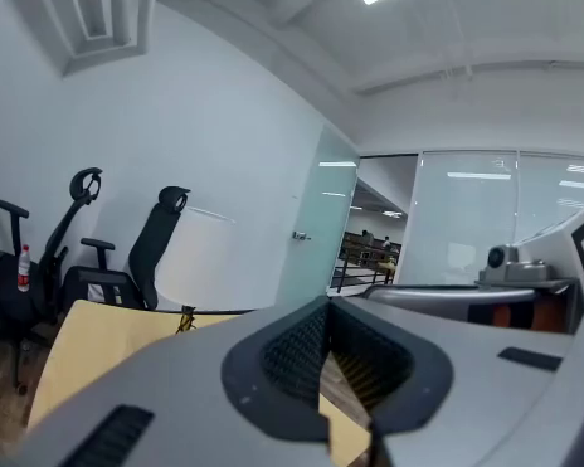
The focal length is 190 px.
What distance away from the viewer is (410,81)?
172.2 cm

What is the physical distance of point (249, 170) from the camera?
1595mm

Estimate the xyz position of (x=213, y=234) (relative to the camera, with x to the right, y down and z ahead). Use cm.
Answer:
(-14.7, 0.4, 35.3)

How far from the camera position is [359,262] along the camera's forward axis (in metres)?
3.853

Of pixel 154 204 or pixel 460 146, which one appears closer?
pixel 154 204

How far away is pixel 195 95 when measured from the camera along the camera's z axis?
118.0cm

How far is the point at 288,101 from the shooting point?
5.420ft

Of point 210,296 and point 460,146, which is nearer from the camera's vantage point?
point 210,296

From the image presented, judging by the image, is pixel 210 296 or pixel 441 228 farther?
pixel 441 228

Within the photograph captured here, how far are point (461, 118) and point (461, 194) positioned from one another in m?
0.913

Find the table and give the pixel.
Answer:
(106,345)

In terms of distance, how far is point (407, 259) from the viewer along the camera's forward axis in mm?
1786

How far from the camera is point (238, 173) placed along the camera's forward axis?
154.0 cm

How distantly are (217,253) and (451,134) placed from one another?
7.980 ft

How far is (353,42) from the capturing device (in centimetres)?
150.6

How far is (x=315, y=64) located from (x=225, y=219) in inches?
97.03

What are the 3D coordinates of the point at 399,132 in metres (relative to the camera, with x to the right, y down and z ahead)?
(1.348, -1.269, 1.947)

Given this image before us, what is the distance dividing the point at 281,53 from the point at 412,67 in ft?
5.192
